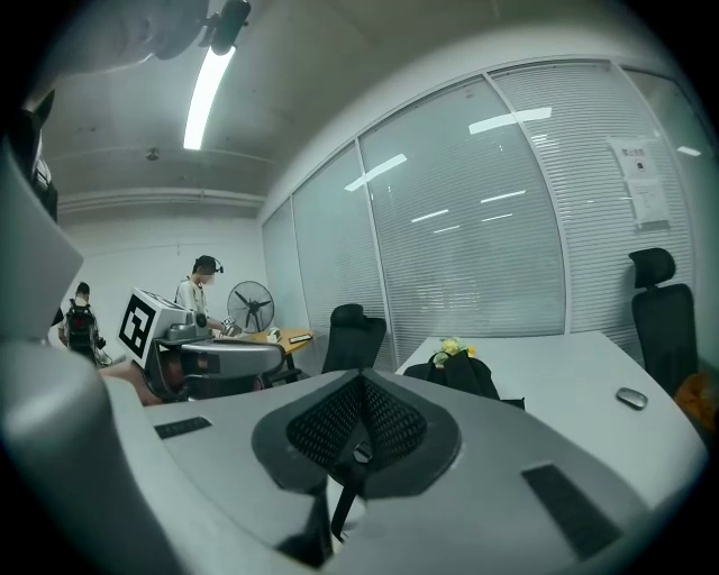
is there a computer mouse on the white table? yes, there's a mouse on the white table at the right.
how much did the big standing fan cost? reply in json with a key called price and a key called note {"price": null, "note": "can't tell the fan's price from a photo"}
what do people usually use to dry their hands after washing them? a towel
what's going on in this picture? it's a fisheye view of an office with glass partitions, black chairs, a white table and two people in the background, with grey gripper parts up close.
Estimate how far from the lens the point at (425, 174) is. 92.6 cm
